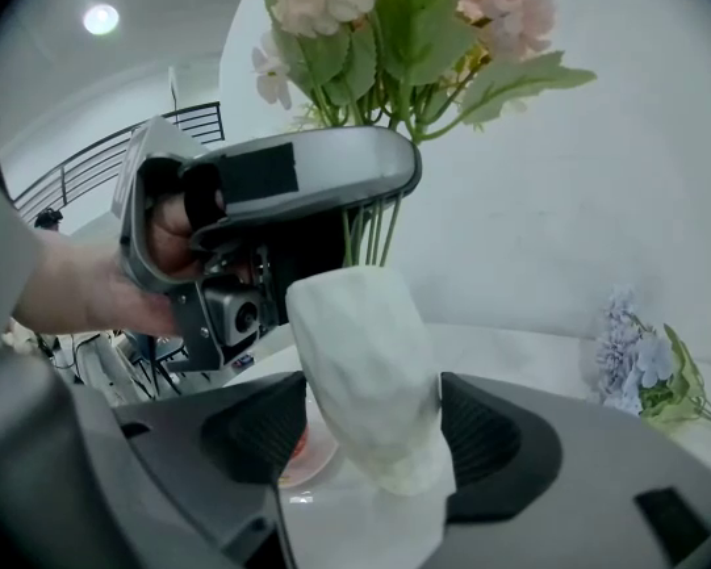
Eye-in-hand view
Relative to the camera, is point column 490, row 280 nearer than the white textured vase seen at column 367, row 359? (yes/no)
no

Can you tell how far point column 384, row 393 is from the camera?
5.9 cm

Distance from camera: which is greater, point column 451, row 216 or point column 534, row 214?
point column 451, row 216

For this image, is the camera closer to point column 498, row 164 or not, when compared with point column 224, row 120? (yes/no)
yes

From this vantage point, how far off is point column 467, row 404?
4.9 cm

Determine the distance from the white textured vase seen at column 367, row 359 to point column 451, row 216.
33.0 cm

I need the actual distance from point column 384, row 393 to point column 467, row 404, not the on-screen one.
2.6 cm

